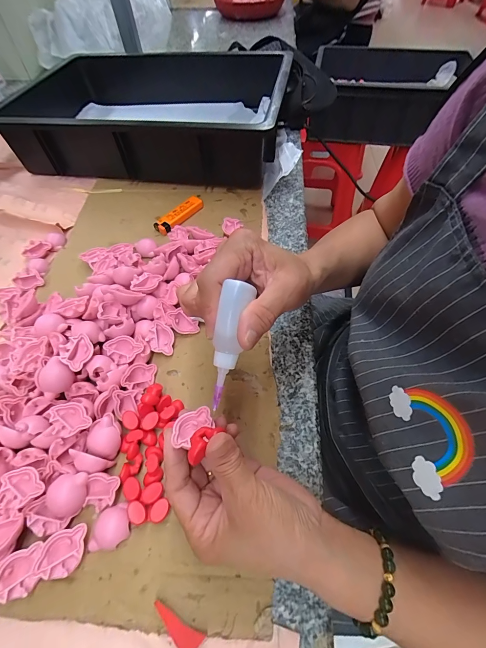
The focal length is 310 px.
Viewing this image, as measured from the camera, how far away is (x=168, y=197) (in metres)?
0.494

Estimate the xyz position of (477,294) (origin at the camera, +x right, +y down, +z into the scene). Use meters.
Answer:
(0.138, -0.017, 0.180)

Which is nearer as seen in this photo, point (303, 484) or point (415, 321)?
point (415, 321)

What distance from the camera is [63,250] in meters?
0.417

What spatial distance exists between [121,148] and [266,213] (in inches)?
9.13

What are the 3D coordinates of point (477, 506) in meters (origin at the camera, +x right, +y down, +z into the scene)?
(0.127, 0.098, 0.164)

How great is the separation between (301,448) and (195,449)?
116 millimetres

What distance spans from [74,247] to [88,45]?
845 millimetres

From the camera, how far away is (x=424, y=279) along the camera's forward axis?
0.213 m

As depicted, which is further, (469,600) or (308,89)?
(308,89)

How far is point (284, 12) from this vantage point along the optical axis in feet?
3.958

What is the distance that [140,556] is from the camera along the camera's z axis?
0.231 metres

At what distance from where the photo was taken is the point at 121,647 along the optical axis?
0.207 m

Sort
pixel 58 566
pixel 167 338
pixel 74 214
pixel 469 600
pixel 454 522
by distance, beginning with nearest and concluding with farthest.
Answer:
pixel 454 522 → pixel 469 600 → pixel 58 566 → pixel 167 338 → pixel 74 214

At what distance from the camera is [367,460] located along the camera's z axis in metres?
0.304

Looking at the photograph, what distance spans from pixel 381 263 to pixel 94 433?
0.288 metres

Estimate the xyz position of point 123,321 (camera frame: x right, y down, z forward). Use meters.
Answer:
(-0.123, -0.002, 0.314)

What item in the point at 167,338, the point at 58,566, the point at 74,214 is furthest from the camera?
the point at 74,214

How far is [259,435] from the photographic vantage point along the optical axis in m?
0.281

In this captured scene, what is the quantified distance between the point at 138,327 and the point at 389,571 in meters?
0.294

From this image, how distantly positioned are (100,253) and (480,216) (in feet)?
1.261

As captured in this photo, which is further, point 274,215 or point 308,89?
point 308,89

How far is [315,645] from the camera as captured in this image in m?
0.207
